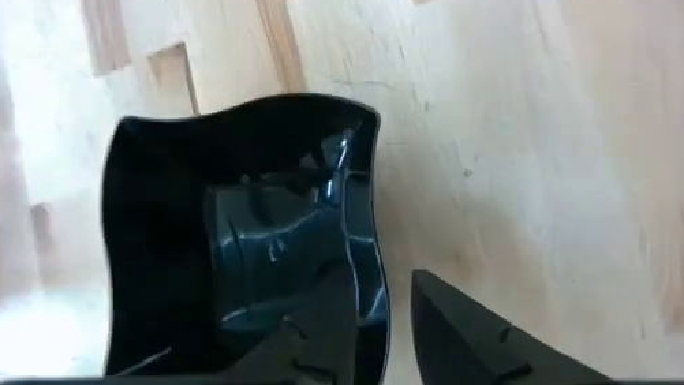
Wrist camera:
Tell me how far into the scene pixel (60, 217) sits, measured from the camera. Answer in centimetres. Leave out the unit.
18.3
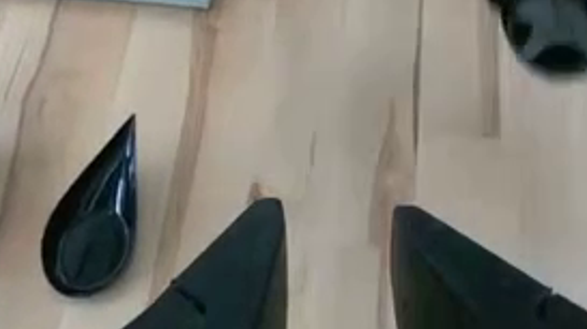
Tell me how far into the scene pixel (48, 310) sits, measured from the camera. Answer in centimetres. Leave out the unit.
36.4
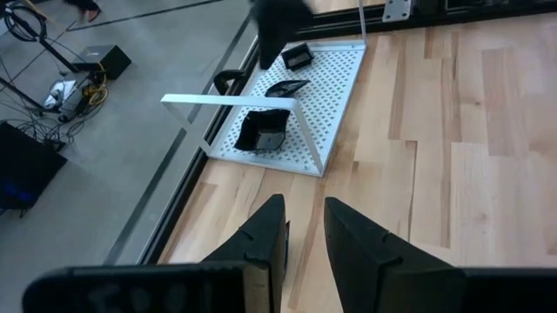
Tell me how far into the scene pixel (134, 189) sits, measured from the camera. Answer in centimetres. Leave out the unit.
187.8
